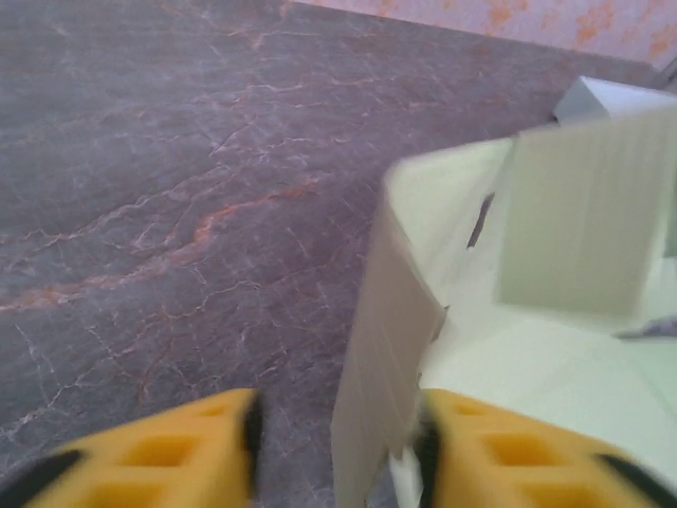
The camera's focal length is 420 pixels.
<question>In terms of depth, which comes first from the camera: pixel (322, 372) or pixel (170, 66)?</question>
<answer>pixel (322, 372)</answer>
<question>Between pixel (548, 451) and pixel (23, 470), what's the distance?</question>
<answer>16.6 cm</answer>
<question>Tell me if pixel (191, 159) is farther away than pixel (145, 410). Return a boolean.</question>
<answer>true</answer>
